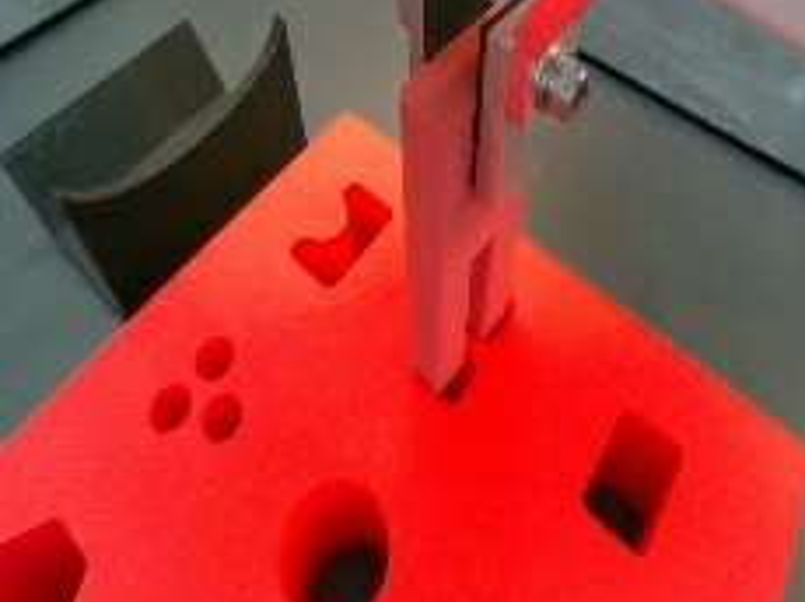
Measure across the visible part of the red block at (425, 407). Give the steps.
Actual size ≈ 25.5 cm
Opposite edges: (47, 407), (750, 407)
Size in pixels = 750 - 47 = 703 px
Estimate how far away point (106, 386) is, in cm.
20.1
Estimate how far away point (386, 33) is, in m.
0.394
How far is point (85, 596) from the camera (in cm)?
16.6
